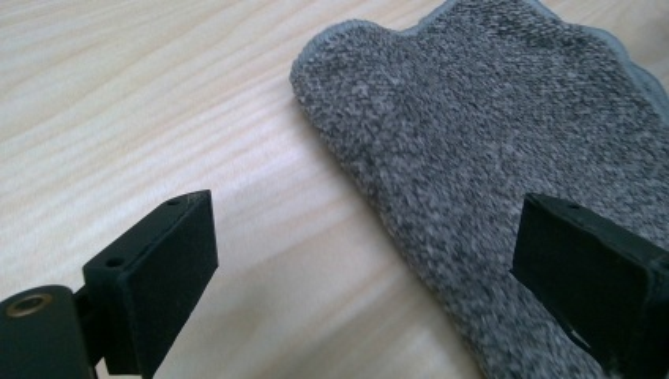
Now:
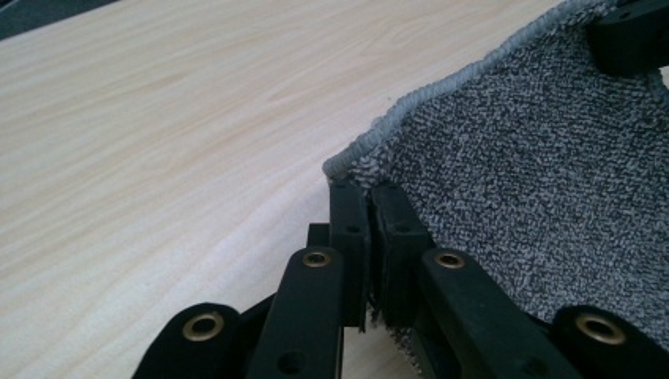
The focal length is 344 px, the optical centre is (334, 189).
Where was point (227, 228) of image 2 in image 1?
[165, 40]
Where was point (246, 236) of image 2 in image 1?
[186, 48]
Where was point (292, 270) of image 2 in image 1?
on the gripper
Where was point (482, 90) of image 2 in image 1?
moved
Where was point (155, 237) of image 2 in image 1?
[78, 42]
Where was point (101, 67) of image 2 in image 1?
out of view
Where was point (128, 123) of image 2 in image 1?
out of view
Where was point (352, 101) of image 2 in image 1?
out of view
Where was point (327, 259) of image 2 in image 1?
on the gripper
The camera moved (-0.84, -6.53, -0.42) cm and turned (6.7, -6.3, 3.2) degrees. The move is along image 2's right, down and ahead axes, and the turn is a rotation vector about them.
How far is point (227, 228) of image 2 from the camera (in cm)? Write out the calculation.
In image 1: (165, 40)
Lens distortion: small
Without the rotation = (165, 40) rotated by (-6.7, 6.3, -3.2) degrees = (209, 99)
Shift in y = 99 - 228 = -129 px
Pixels from centre = 99 - 189 = -90 px
Depth = (focal length * move down - pixels from centre * move ahead) / shift = (344 * (-6.53) - (-90) * (-0.42)) / (-129) = (-2246.32 - 37.8) / (-129) = -2284.12 / (-129) = 17.7 cm
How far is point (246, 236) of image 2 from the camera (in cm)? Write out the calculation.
In image 1: (186, 48)
Lens distortion: small
Without the rotation = (186, 48) rotated by (-6.7, 6.3, -3.2) degrees = (228, 104)
Shift in y = 104 - 236 = -132 px
Pixels from centre = 104 - 189 = -85 px
Depth = (focal length * move down - pixels from centre * move ahead) / shift = (344 * (-6.53) - (-85) * (-0.42)) / (-132) = (-2246.32 - 35.7) / (-132) = -2282.02 / (-132) = 17.3 cm
